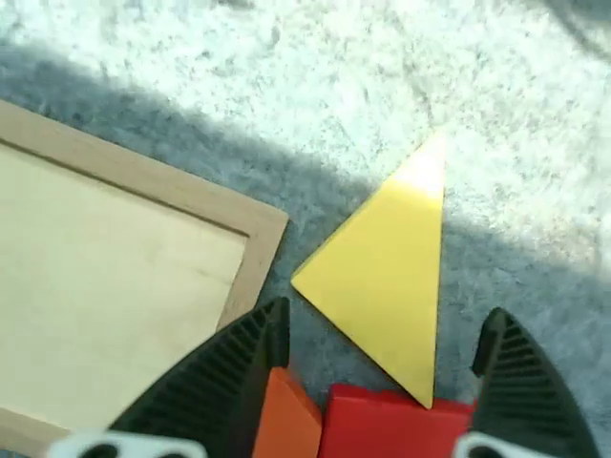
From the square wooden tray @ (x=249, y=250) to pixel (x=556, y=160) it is 10.1 centimetres.
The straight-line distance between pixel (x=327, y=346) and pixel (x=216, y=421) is 7.6 centimetres.
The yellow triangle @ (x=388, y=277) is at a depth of 13.9 centimetres.
